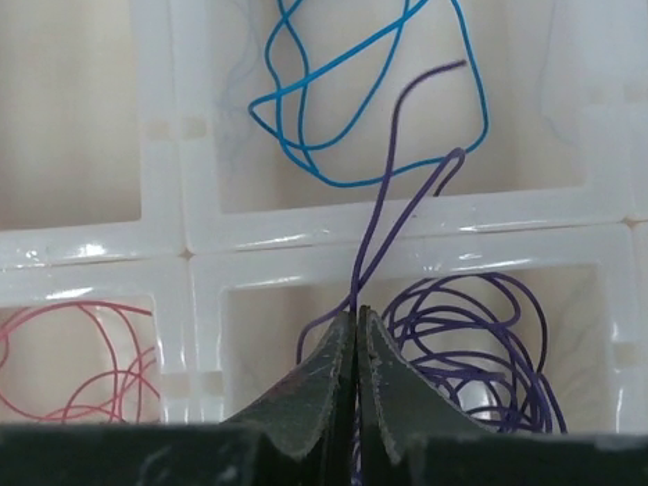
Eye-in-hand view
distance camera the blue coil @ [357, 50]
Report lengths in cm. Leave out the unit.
22.5
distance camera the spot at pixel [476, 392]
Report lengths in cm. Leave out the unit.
20.6
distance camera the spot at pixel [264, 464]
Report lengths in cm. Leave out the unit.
3.3
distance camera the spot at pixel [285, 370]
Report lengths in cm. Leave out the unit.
20.9
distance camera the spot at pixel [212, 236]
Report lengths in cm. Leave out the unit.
15.2
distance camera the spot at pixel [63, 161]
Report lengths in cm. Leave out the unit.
23.8
